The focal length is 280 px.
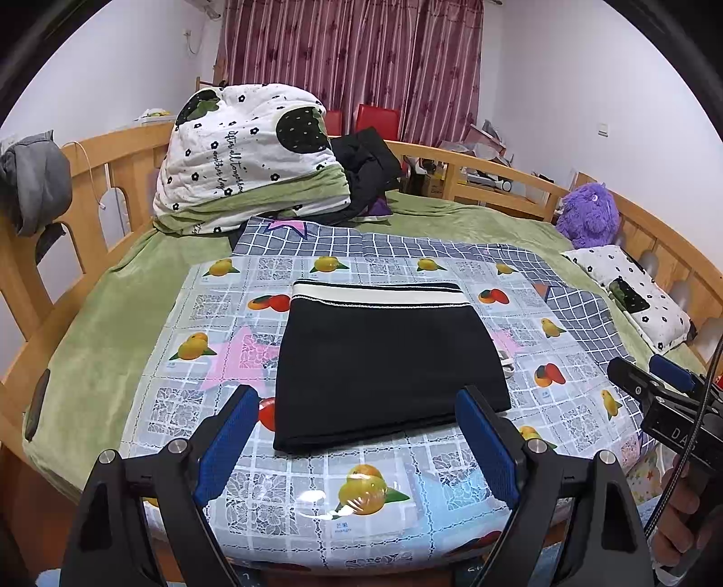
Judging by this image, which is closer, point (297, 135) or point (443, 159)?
point (297, 135)

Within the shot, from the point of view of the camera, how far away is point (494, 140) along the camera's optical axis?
174.5 cm

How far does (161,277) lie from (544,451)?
0.720 m

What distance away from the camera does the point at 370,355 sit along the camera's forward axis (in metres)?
0.383

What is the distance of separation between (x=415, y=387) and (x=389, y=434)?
0.070 meters

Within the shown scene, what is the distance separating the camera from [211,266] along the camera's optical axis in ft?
1.866

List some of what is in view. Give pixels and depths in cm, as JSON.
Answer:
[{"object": "wooden bed rail", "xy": [496, 167], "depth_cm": 106.0}, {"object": "pants", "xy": [383, 361], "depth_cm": 37.7}, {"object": "fruit-print mat", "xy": [361, 492], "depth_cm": 26.1}, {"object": "rolled quilt", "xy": [248, 154], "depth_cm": 64.1}]

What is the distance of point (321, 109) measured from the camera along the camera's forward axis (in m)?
0.694

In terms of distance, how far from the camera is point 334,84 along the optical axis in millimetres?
1711

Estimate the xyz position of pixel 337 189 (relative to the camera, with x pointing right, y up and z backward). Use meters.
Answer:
(-0.057, 0.361, -0.751)

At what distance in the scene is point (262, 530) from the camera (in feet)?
0.691

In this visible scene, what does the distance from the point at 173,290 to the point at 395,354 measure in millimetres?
482

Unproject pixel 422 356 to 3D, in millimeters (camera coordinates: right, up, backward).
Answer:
(92, -60, -386)

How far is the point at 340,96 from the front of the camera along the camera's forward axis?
5.826 feet

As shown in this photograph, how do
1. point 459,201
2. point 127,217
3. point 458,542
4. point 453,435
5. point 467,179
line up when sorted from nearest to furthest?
point 458,542
point 453,435
point 127,217
point 459,201
point 467,179

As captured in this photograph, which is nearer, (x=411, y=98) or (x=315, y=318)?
(x=315, y=318)

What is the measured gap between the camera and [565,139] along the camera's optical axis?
1153 millimetres

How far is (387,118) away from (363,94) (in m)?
0.305
